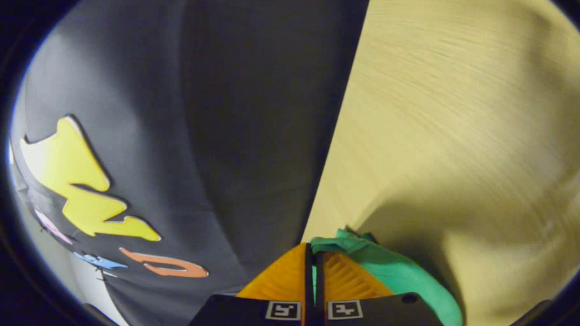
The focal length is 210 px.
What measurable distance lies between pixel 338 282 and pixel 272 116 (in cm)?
26.2

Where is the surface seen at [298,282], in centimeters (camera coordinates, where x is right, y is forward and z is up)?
(0.3, 8.6, -6.7)

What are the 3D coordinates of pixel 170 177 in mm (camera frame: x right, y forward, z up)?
(-215, 324, -30)

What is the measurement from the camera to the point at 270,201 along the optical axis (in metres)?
0.423

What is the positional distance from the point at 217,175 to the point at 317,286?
300 mm

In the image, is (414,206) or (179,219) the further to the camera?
(179,219)

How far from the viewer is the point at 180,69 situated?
21.5 centimetres

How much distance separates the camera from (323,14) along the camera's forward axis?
0.201 meters

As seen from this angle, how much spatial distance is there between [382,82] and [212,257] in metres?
0.602

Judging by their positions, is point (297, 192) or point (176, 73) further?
point (297, 192)

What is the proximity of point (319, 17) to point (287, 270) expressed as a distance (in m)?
0.303

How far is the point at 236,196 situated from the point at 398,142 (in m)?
0.326

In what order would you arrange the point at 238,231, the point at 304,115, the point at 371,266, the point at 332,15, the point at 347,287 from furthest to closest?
the point at 238,231 > the point at 304,115 > the point at 332,15 > the point at 371,266 > the point at 347,287

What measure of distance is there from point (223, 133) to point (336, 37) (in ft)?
0.744

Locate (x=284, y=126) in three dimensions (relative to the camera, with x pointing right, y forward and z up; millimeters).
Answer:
(-8, 314, 63)

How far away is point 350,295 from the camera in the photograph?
72mm

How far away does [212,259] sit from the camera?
1.660 ft

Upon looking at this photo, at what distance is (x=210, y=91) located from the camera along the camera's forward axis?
0.247 m

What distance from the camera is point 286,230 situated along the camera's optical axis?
513 mm

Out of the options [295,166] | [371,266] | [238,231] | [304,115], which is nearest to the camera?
[371,266]

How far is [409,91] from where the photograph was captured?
12.0 cm

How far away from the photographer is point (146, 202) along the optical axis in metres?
0.352

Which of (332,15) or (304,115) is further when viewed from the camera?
(304,115)
